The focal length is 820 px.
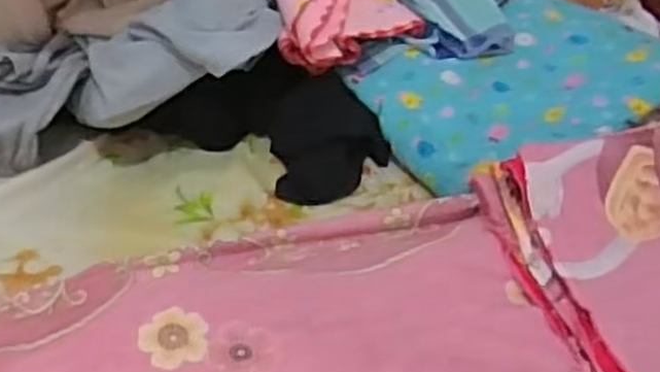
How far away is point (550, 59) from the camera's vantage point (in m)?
0.836

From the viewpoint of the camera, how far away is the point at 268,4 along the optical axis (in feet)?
2.792

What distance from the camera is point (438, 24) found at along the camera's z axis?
863mm

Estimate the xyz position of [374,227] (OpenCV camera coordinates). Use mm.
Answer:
(37, 35, 716)

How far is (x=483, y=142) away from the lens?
769mm

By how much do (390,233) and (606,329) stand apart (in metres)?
0.182

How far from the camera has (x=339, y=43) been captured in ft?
2.577

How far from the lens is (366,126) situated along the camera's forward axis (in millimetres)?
813

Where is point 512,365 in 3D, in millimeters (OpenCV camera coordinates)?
(129, 127, 611)

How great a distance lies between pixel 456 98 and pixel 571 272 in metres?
0.210

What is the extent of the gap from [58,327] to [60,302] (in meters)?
0.024

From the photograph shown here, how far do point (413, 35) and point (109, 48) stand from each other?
0.309 m

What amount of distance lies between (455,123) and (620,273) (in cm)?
20.1

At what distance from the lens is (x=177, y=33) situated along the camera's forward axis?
735 mm

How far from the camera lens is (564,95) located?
2.597ft

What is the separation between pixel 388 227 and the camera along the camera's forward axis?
71.2 cm

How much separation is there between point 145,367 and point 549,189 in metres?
0.352

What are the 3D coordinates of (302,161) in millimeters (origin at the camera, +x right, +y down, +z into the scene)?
(-27, -24, 781)
